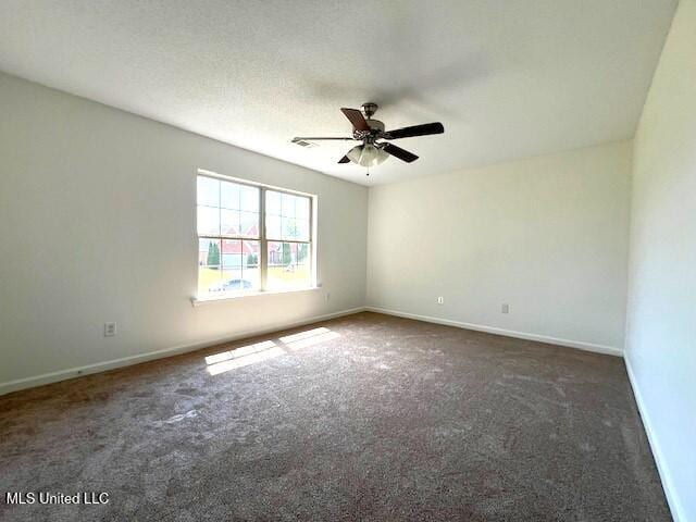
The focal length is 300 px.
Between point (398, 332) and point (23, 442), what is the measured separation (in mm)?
3804

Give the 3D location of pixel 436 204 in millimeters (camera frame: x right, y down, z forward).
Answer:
(1503, -949, 5035)

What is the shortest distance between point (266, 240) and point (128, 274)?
1728 millimetres

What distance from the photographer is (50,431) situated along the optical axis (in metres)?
1.95

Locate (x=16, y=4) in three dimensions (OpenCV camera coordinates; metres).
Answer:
(-1.87, -1.45, 1.68)

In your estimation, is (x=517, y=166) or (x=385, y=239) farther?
(x=385, y=239)

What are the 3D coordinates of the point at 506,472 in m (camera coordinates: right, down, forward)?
(0.87, 1.16, 1.63)

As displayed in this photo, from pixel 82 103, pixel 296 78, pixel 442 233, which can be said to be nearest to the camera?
pixel 296 78

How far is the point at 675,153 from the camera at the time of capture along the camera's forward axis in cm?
165

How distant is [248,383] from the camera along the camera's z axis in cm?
270

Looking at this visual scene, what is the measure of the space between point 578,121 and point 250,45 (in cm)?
313

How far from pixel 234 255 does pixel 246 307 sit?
73 cm

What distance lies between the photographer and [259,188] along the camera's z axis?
4273mm

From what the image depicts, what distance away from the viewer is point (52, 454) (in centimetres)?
173

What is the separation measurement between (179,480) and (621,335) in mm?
4577

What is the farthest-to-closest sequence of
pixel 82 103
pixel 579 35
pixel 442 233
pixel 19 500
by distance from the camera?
pixel 442 233
pixel 82 103
pixel 579 35
pixel 19 500

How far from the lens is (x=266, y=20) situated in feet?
5.74

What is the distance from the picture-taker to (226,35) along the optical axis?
187cm

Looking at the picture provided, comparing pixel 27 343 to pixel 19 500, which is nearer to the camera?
pixel 19 500

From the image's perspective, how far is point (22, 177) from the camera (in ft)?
8.11

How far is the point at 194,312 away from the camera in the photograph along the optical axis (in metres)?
3.55

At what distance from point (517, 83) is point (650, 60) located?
0.80 meters
